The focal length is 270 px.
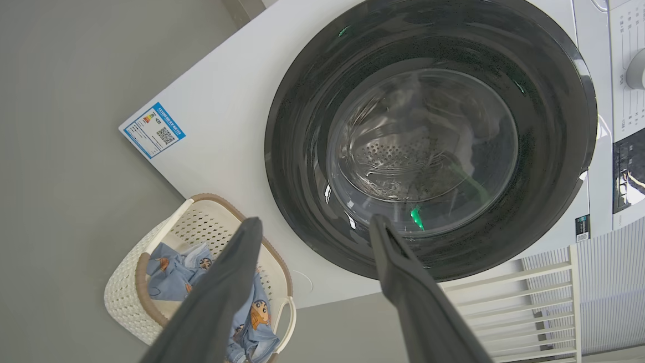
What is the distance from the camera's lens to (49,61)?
1.402ft

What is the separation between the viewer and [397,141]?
18.58 inches

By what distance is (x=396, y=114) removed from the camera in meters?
0.439

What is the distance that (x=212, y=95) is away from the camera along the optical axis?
1.349ft

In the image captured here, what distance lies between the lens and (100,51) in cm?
51.3

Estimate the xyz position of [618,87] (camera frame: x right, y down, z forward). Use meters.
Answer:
(0.389, -0.123, 0.339)

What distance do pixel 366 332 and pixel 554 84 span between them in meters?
1.060

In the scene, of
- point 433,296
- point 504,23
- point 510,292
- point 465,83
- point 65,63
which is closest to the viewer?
point 433,296

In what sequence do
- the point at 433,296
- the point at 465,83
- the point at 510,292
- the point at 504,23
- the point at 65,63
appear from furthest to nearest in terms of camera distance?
the point at 510,292, the point at 65,63, the point at 465,83, the point at 504,23, the point at 433,296

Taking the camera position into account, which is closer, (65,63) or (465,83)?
(465,83)

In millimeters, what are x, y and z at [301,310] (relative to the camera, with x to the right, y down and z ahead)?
(-61, 366, 788)

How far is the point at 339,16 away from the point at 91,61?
0.479 metres

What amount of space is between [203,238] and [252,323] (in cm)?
17.9

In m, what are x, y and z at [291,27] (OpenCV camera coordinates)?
(-0.040, -0.196, 0.346)

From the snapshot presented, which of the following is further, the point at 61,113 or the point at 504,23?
the point at 61,113

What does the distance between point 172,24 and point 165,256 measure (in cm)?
62.7

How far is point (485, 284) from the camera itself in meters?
1.643

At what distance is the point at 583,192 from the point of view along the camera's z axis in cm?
42.8

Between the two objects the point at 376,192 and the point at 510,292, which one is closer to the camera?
the point at 376,192

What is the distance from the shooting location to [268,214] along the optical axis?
53.7cm

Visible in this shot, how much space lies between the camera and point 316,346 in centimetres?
79.2

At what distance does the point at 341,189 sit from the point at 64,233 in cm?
42.1

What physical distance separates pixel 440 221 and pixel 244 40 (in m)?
0.435
